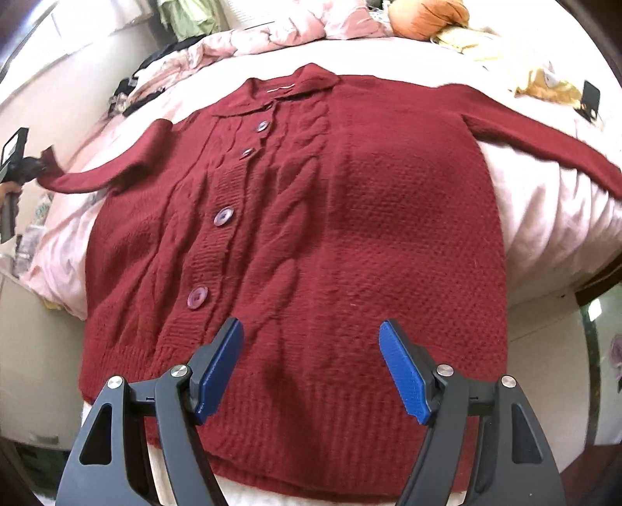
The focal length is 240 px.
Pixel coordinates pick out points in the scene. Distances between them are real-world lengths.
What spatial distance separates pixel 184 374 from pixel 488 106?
449mm

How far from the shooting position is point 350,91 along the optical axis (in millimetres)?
310

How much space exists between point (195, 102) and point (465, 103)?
0.615 meters

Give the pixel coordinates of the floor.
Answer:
(544, 331)

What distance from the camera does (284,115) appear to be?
299 mm

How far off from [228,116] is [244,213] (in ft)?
0.889

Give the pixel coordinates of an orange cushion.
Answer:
(423, 16)

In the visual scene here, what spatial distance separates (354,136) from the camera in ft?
0.777

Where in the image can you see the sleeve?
[112, 167]

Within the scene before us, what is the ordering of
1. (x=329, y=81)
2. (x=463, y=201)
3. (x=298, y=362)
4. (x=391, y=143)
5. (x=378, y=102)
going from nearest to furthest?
1. (x=298, y=362)
2. (x=463, y=201)
3. (x=391, y=143)
4. (x=378, y=102)
5. (x=329, y=81)

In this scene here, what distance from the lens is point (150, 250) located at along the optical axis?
0.714 ft

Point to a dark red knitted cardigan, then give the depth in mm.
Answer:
(311, 218), 193 mm

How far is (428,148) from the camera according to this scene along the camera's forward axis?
209mm

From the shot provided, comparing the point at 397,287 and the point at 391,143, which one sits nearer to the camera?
the point at 397,287

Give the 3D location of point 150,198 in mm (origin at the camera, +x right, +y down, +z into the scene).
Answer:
(-209, -82, 254)

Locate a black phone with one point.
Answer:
(590,99)

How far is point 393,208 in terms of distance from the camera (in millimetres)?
191

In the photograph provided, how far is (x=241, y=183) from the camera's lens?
22.0 centimetres

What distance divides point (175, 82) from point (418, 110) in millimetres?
1111

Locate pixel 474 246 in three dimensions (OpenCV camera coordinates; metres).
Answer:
(0.136, -0.012, 0.163)

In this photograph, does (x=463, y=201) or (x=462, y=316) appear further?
(x=463, y=201)

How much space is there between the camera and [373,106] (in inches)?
10.84

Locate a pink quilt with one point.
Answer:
[279, 31]
